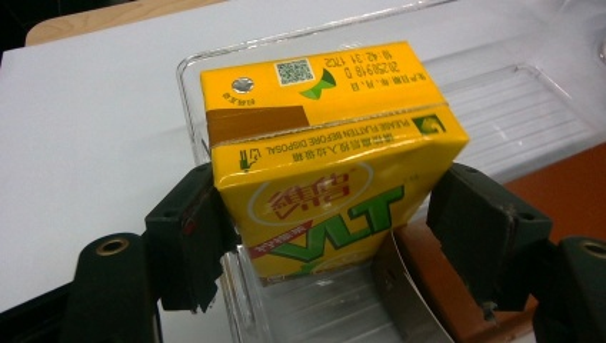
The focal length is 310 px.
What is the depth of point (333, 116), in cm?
6.6
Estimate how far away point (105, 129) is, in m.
0.23
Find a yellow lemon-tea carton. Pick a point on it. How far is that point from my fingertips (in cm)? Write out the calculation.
Where the fingertips would meet: pixel (330, 177), depth ≈ 11.2 cm
Yellow lemon-tea carton: pixel (338, 135), depth ≈ 6.4 cm
Ahead = object depth - fingertip depth = 6.4 - 11.2 = -4.8 cm
Right of the fingertips ≈ -0.3 cm
Down from the fingertips ≈ -1.0 cm
Total distance = √(ahead² + right² + down²) = √((-4.8)² + (-0.3)² + (-1.0)²) = 4.9 cm
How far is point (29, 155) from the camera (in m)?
0.22
